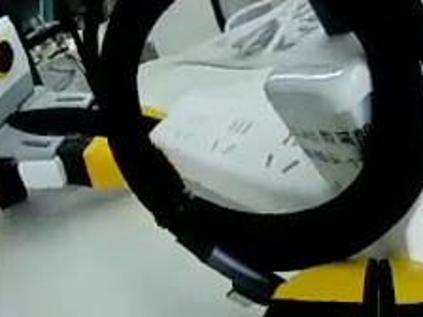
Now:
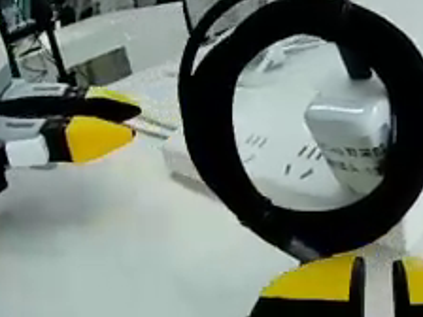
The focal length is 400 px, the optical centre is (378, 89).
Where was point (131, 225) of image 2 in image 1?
[112, 226]
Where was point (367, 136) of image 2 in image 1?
[343, 114]
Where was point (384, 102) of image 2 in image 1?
[363, 67]
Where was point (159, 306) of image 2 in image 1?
out of view
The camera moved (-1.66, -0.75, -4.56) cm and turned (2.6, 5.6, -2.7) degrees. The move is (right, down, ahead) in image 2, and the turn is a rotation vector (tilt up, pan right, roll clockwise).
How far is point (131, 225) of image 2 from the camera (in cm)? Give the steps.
Match in image 1: (112, 226)
Lens distortion: too large to triangulate
Depth by eye ≈ 21.0 cm
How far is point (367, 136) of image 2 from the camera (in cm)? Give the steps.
Match in image 1: (343, 114)
Lens distortion: small
Without the rotation = (343, 114) rotated by (-2.6, -5.6, 2.7) degrees = (301, 130)
Disparity in x = 301 - 367 = -66 px
Pixels from centre = 301 - 378 = -77 px
Depth = (focal length * move right - pixels from centre * move ahead) / disparity = (400 * (-1.66) - (-77) * (-4.56)) / (-66) = (-664 - 351.12) / (-66) = -1015.12 / (-66) = 15.4 cm
